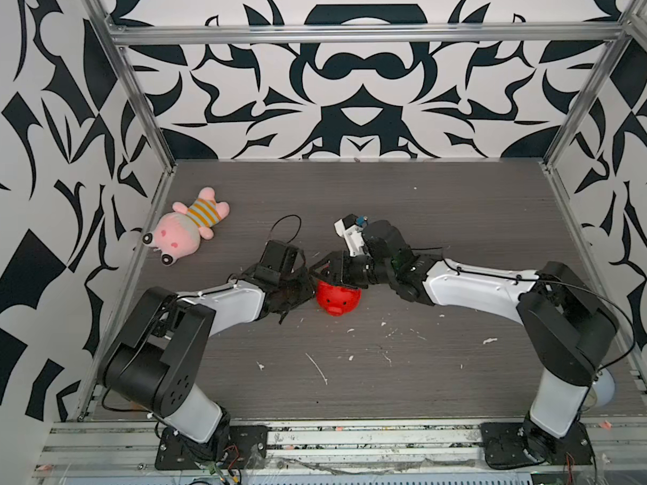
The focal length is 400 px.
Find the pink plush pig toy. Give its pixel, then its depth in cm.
(180, 232), 97.7 cm
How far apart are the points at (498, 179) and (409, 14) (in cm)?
58.3
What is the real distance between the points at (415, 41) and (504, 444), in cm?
88.0
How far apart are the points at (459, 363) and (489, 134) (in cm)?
67.0
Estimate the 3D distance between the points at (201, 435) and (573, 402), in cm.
54.5
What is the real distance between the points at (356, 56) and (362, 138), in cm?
27.0
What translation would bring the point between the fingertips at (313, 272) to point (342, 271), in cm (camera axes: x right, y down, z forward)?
6.1, -1.8, -9.0
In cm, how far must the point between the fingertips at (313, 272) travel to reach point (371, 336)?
19.8
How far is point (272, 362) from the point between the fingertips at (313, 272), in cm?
21.1
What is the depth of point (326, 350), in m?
0.88
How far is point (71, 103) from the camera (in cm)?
83.0
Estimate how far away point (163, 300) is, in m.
0.49
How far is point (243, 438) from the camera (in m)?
0.76
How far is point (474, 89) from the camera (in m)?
1.09
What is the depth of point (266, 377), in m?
0.84
